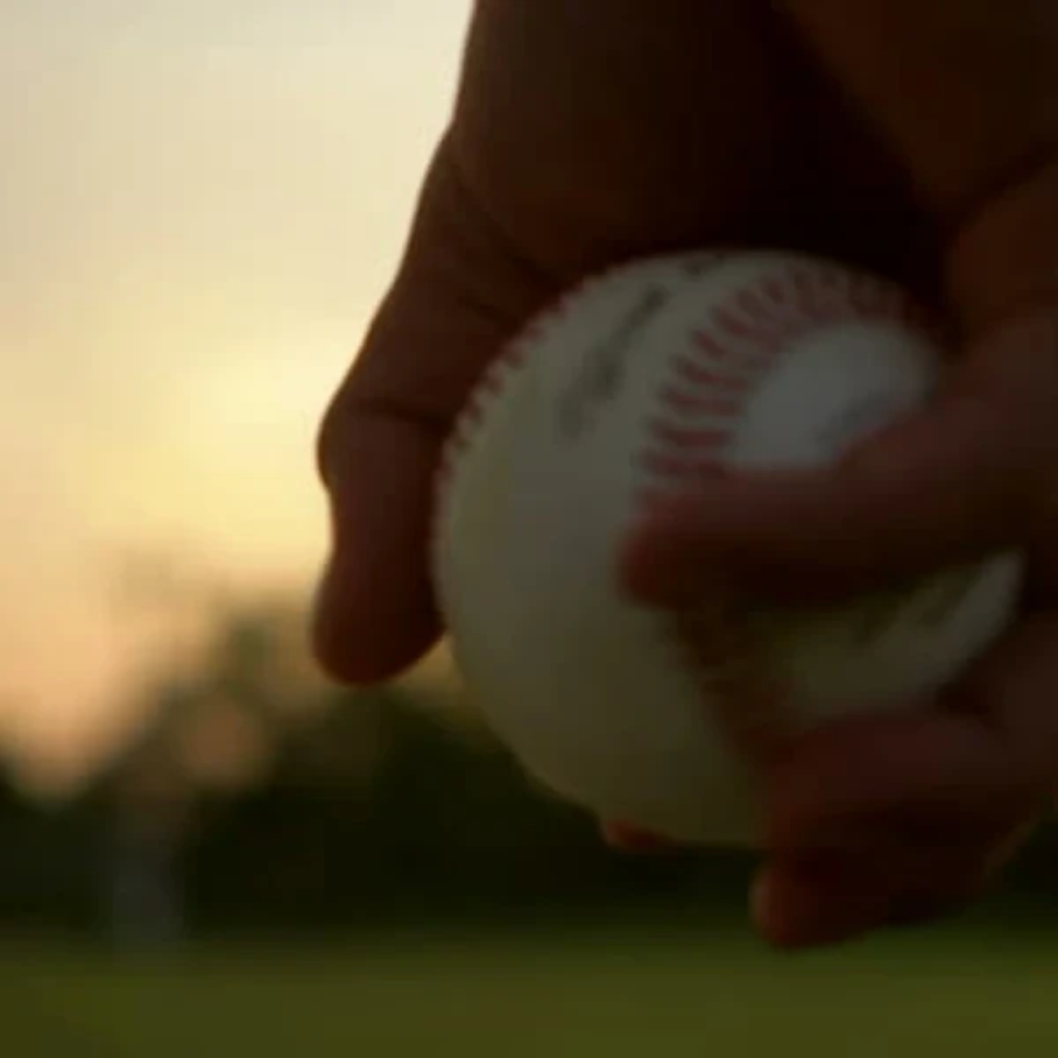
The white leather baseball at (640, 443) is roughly 7.2 centimetres across.
